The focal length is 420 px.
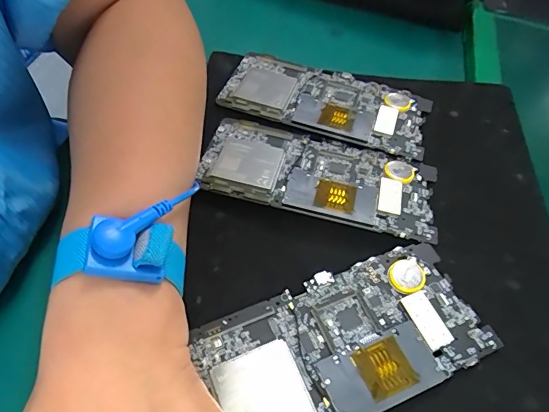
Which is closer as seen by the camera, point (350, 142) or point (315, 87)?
point (350, 142)

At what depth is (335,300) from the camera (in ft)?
0.76

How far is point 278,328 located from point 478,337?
0.10 metres

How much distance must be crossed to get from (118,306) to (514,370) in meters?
0.20

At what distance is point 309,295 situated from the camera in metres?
0.23

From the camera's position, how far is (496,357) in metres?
0.22

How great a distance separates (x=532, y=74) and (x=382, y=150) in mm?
277

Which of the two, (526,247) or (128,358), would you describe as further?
(526,247)

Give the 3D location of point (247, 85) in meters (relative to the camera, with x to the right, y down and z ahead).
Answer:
(-0.021, -0.093, 0.325)

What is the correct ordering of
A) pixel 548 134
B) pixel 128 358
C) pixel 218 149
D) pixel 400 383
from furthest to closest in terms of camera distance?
pixel 548 134 > pixel 218 149 > pixel 400 383 > pixel 128 358

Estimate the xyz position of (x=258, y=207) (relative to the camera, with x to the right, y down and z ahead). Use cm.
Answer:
(-1.0, 0.1, 26.2)

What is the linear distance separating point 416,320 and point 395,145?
0.13m

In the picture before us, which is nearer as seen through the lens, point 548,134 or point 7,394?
point 7,394

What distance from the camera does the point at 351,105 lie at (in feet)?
1.04

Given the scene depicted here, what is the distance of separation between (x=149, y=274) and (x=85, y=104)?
10.3cm

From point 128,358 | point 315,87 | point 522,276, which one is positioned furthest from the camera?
point 315,87

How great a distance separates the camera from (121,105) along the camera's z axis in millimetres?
213

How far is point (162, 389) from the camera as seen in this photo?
0.17 m

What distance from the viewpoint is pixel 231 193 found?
0.26 m

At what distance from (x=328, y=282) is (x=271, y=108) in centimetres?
14.0

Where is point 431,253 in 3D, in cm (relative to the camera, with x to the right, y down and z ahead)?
(9.2, 2.8, 24.6)

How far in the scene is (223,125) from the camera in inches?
11.83

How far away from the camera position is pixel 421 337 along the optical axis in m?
0.22
